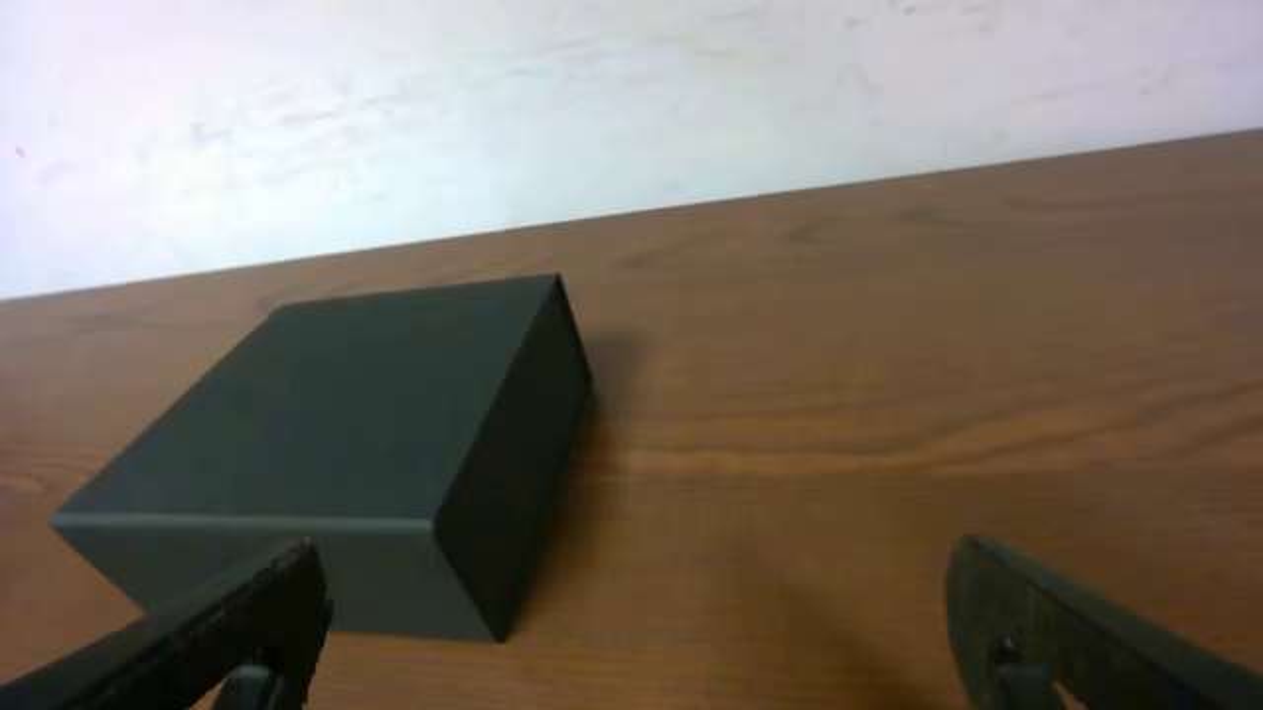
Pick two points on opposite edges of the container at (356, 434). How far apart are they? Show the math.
Actual size ≈ 21.9 cm
Edges: (145, 430), (568, 461)
Size in pixels = √((568 - 145)² + (461 - 430)²) = 424 px
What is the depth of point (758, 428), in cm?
35.1
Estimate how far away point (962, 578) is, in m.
0.089
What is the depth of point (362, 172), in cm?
68.8
